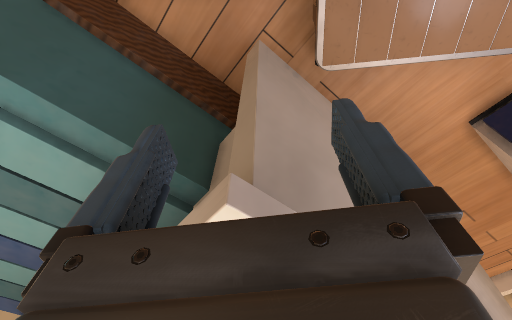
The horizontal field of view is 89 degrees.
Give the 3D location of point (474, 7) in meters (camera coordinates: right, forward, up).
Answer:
(0.545, 0.652, 0.381)

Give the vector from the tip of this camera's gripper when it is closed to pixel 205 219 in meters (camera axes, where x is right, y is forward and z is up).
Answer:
(-0.039, 0.070, -0.066)

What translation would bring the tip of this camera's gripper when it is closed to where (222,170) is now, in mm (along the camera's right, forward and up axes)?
(-64, 377, -37)

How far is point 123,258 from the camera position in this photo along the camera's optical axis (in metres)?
0.06

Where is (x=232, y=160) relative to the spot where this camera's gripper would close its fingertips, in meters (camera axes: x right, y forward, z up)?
(-0.030, 0.228, -0.016)

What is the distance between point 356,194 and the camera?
4.47 inches

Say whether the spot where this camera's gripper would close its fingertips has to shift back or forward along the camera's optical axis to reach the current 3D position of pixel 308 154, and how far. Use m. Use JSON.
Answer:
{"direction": "forward", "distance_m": 0.296}

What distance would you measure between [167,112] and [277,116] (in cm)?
28.1

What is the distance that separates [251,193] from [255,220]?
0.552 ft

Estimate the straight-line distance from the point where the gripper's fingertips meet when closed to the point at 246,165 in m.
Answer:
0.17

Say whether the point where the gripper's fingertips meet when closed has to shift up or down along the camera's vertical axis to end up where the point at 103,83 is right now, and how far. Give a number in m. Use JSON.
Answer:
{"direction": "up", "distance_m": 0.139}

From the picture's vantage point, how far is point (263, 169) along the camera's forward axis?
0.32 meters

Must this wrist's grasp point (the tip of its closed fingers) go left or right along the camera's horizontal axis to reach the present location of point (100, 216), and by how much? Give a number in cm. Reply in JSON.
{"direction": "left", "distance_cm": 5.1}

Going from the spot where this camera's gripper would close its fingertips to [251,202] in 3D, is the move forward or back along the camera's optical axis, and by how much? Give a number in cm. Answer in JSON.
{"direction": "forward", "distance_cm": 7.4}

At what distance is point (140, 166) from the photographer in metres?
0.12

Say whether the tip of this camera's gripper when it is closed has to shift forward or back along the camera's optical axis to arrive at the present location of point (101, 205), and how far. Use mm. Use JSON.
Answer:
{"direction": "back", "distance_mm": 56}

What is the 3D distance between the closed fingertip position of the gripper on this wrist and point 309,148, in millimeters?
334

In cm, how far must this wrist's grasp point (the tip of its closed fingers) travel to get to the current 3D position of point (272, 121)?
28.9

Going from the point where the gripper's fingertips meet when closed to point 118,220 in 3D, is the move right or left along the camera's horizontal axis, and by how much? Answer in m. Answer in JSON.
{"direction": "left", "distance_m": 0.045}

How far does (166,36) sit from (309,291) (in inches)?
37.10
